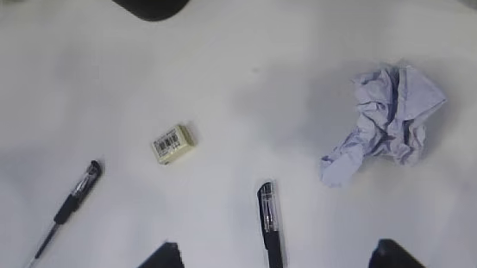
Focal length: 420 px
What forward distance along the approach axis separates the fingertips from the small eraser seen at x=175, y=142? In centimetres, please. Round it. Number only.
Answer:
24
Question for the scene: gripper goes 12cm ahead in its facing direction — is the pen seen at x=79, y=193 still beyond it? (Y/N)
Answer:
Y.
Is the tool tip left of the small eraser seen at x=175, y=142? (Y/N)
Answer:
N.
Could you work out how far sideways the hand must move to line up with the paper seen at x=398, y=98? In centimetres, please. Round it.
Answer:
right 9
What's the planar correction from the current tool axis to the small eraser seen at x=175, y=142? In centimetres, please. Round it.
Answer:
left 8 / down 6
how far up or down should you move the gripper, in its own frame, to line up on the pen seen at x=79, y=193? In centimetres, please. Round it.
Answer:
down 11
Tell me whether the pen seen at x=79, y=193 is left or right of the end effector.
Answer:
left
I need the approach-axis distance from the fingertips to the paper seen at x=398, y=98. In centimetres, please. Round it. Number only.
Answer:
17
